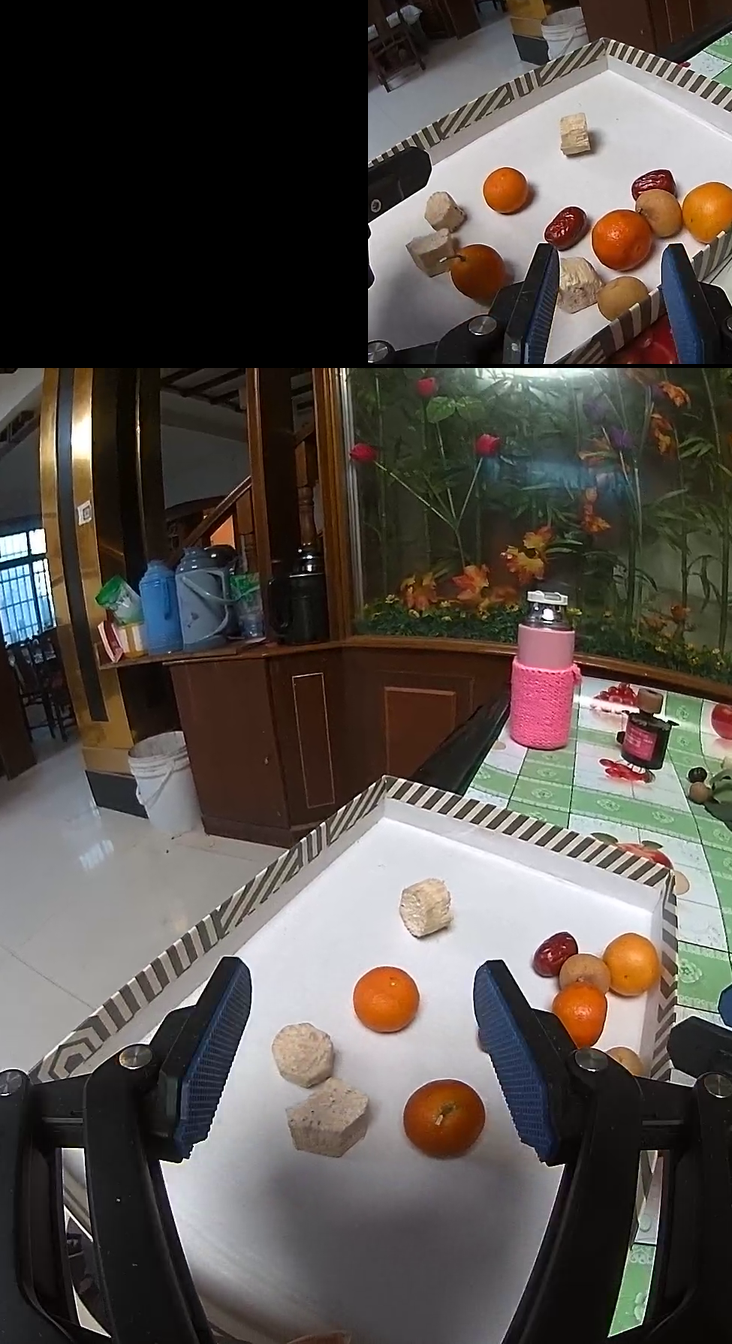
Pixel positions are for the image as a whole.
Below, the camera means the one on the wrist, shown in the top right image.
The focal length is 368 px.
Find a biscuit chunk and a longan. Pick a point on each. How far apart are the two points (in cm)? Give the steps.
Biscuit chunk: at (578, 282), depth ≈ 17.9 cm
Longan: at (623, 295), depth ≈ 17.0 cm
Gap in the image plane ≈ 2.3 cm
Depth gap = 17.9 - 17.0 = 0.9 cm
Distance = sqrt(gap in the image plane^2 + depth gap^2) = sqrt(2.3^2 + 0.9^2) = 2.5 cm
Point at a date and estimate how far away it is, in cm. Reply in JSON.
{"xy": [565, 227], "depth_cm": 21.4}
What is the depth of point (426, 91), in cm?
249.9
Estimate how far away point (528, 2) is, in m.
2.06
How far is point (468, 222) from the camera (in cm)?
24.6
